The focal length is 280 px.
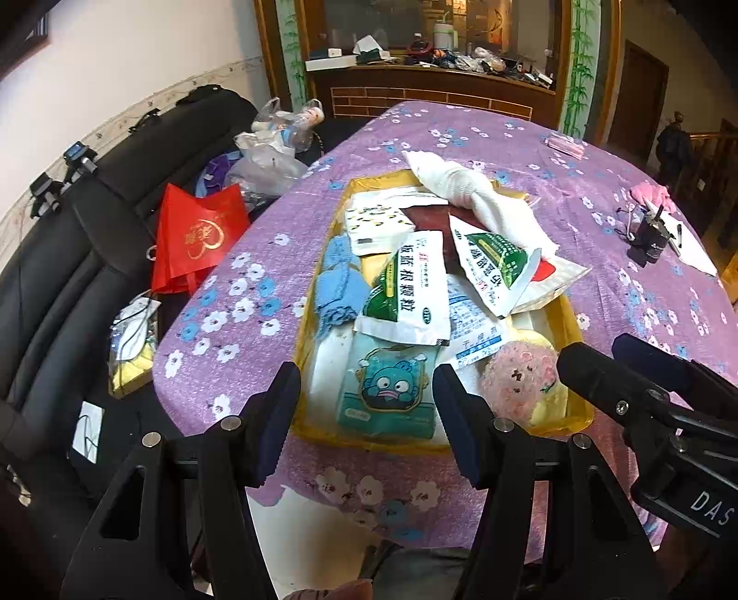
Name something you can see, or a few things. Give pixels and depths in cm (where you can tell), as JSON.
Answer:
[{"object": "pink plush ball", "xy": [519, 379], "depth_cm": 15.0}, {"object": "teal cartoon packet", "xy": [388, 386], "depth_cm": 15.9}, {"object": "yellow tray", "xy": [579, 406], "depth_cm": 13.2}, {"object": "blue knitted cloth", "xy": [339, 291], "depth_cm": 18.9}, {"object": "rolled white towel", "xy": [475, 199], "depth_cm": 22.7}, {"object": "black sofa", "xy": [69, 277]}]

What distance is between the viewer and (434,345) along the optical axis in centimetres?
16.4

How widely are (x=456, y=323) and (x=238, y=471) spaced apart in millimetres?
132

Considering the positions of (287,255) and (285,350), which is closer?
(285,350)

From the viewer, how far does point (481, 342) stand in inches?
6.52

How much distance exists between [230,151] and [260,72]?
79.9 centimetres

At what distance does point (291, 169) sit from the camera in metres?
0.924

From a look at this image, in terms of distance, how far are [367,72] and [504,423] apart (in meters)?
1.456

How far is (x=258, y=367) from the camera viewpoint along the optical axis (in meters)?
0.208

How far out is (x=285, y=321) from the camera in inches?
9.34

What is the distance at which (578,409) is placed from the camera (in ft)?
0.436

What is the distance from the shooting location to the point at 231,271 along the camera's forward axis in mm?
275

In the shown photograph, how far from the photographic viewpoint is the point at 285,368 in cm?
11.3

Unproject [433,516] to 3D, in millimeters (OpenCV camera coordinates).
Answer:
(43, 134, 137)

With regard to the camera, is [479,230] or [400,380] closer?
[400,380]

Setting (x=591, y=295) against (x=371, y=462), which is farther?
(x=591, y=295)

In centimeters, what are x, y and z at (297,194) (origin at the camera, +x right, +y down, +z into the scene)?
(-9.0, -14.3, 35.2)

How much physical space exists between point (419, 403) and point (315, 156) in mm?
1156
